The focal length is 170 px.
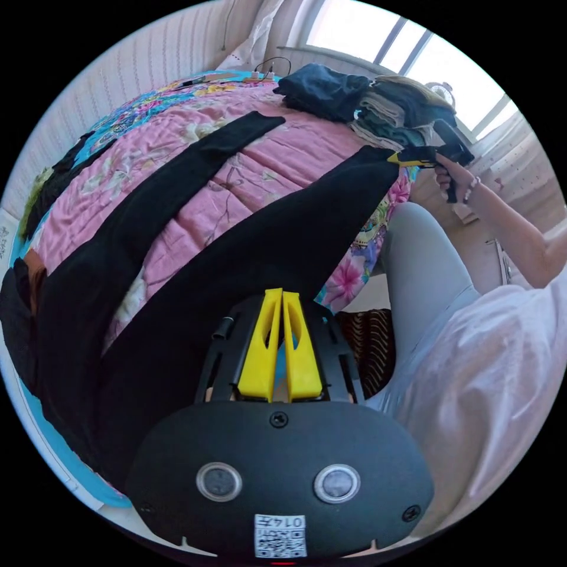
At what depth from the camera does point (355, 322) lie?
497 mm

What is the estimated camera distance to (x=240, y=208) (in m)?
0.319

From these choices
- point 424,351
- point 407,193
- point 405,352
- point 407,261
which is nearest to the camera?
point 424,351

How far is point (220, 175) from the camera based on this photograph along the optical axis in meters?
0.329

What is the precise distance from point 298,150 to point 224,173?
0.235 meters

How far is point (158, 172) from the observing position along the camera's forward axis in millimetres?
287

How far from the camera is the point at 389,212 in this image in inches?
18.63

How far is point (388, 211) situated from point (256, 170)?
1.448 feet

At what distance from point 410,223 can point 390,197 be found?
119 millimetres

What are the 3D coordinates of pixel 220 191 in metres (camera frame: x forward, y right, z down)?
(0.319, -0.146, -0.219)

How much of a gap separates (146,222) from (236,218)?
19.3 cm

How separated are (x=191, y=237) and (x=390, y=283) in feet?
1.731

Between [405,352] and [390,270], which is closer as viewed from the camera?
[405,352]

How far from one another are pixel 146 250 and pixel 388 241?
660 millimetres

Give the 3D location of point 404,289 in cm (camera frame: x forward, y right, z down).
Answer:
(38.7, 32.8, 0.2)

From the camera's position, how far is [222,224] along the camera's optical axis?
0.301 metres

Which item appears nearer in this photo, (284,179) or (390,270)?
(284,179)

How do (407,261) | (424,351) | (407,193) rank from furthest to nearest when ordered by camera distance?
(407,193), (407,261), (424,351)

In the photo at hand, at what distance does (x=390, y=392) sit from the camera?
0.272 meters

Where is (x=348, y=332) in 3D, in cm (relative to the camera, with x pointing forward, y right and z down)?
(51.7, 20.9, 14.6)

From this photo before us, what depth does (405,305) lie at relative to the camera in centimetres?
37.2

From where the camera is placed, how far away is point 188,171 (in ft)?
1.005
